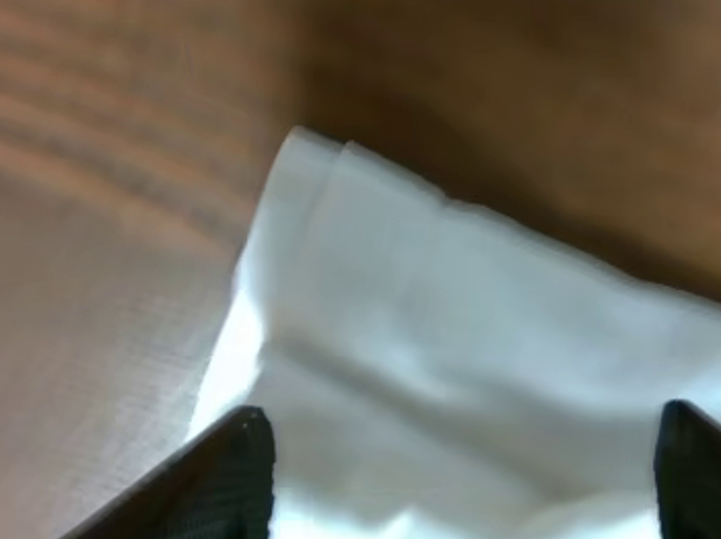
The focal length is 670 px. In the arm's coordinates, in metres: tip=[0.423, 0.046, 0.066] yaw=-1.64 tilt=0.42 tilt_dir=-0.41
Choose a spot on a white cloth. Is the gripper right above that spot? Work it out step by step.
White cloth: at (460, 365)
Going straight down, the gripper lands at: (403, 315)
Gap right in the picture ~ 0.015 m
Gap up in the picture ~ -0.014 m
Picture right, in the arm's axes = (cos(yaw), sin(yaw)) = (cos(-1.64), sin(-1.64)) = (-0.069, -0.998)
Picture up, in the arm's axes = (-sin(yaw), cos(yaw)) = (0.998, -0.069)
Move = gap right * picture right + gap up * picture up = 0.015 * (-0.069, -0.998) + (-0.014) * (0.998, -0.069) = (-0.015, -0.014) m
New position = tip + move = (0.423, 0.046) + (-0.015, -0.014) = (0.408, 0.032) m
Length of the move = sqrt((-0.015)**2 + (-0.014)**2) = 0.021 m
Lined up (within 0.02 m)? 0.021 >= 0.02, so no
